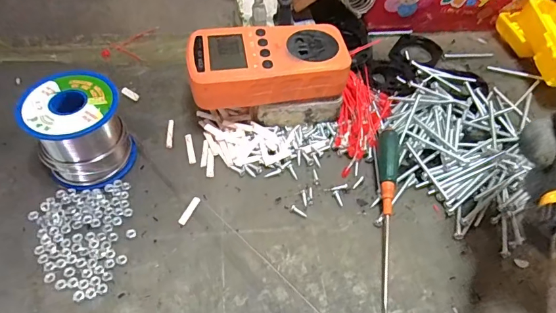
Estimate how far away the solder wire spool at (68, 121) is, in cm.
30.4
